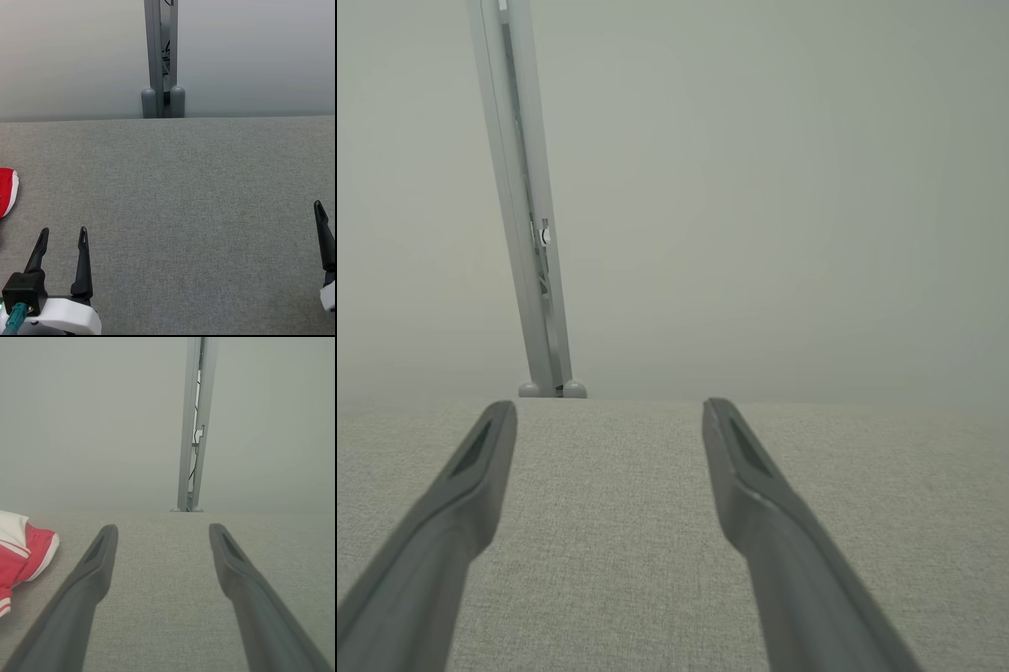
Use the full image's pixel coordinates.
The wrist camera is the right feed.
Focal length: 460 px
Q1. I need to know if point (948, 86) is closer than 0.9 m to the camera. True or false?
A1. true

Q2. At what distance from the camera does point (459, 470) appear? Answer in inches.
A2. 3.1 in, roughly.

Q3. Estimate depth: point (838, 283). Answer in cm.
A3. Close to 63.8 cm.

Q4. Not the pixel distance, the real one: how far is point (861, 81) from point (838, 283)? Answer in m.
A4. Around 0.237 m.

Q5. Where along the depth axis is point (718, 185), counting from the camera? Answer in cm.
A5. I'd say 59.9 cm.

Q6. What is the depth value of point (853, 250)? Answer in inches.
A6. Roughly 24.4 in.

